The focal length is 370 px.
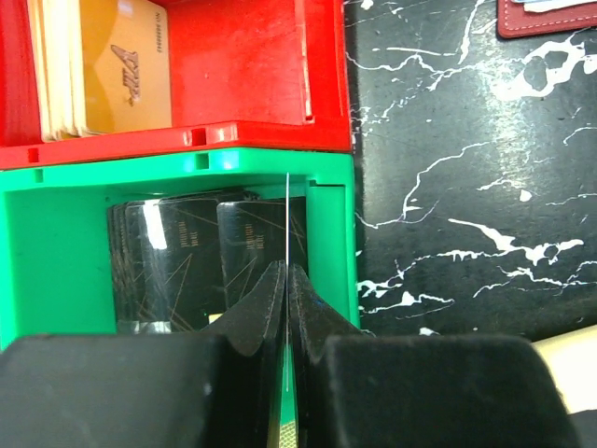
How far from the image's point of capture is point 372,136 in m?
0.209

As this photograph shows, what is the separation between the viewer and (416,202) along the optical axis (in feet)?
0.671

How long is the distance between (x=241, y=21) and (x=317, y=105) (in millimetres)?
94

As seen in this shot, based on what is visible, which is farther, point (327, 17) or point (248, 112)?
point (248, 112)

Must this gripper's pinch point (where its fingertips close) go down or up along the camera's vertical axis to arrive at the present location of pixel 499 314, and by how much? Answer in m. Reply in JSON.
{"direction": "down", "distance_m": 0.029}

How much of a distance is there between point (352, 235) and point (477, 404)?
15.5cm

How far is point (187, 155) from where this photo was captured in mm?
153

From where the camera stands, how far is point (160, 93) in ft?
0.752

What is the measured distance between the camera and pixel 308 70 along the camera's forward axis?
0.170 metres

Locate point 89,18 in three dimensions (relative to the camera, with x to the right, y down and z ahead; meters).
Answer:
(-0.110, -0.113, 0.195)

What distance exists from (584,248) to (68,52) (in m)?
0.289

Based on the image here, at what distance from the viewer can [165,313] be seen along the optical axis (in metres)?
0.225

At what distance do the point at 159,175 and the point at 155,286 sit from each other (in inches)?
3.77

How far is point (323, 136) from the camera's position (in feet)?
0.562

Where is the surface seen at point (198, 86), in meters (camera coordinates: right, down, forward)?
(-0.059, -0.089, 0.231)

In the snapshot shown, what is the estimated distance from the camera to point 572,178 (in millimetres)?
184

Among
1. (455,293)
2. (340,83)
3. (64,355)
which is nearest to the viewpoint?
(64,355)

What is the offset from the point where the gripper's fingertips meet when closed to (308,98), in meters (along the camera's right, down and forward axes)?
(0.010, -0.078, 0.021)

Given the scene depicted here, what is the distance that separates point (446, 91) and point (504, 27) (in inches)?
1.58

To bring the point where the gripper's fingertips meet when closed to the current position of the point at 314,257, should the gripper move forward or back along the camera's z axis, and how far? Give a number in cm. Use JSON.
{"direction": "forward", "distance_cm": 2.8}

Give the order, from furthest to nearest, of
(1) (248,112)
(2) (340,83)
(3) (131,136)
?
(1) (248,112) → (2) (340,83) → (3) (131,136)

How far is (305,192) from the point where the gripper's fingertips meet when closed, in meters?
0.050

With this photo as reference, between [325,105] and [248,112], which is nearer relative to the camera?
[325,105]

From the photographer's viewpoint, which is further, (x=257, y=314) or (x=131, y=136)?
(x=131, y=136)

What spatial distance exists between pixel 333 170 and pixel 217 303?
0.339 ft

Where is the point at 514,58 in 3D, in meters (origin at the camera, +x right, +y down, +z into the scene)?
(0.115, -0.087, 0.187)

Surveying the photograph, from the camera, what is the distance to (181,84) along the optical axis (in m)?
0.233
